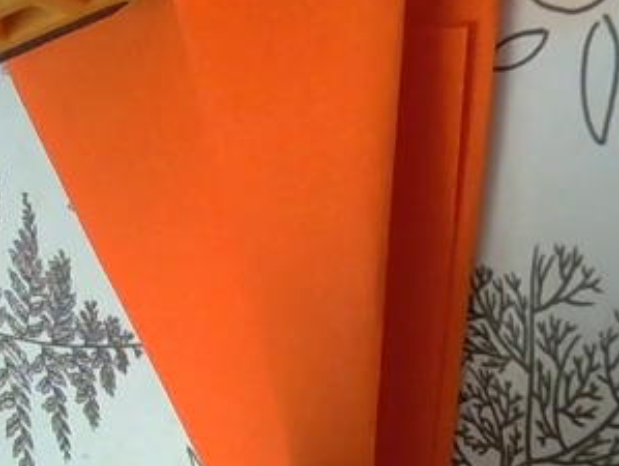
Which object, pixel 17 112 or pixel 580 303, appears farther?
pixel 17 112

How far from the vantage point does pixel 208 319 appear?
0.361ft

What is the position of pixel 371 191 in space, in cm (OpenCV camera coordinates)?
(0.6, -0.4, 8.5)

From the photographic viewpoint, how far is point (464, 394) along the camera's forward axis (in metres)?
0.088

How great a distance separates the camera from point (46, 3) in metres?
0.085

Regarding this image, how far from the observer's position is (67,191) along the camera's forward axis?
0.128m

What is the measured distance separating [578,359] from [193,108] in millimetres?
55

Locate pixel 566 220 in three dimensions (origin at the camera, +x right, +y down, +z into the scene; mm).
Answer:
(24, -1, 80)

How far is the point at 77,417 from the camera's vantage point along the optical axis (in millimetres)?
138

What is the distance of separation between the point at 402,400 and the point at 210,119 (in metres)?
0.039

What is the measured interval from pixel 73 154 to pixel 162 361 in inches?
1.38

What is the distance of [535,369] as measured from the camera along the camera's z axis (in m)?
0.083

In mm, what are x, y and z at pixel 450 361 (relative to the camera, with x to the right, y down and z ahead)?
(15, 14, 87)

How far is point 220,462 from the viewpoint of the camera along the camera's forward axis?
11.1 cm

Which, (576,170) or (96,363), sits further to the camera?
(96,363)

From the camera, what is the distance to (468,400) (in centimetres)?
8.8

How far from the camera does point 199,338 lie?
0.112 meters

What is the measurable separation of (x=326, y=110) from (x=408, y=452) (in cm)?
3.8

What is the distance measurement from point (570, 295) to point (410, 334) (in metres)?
0.017

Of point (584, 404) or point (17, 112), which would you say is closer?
point (584, 404)
